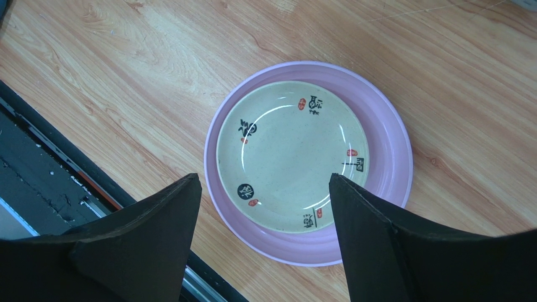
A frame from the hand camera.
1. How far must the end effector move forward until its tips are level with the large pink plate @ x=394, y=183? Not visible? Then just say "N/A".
Around 2 inches to go.
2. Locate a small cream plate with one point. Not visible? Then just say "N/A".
x=290, y=145
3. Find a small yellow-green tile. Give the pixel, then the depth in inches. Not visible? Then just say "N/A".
N/A
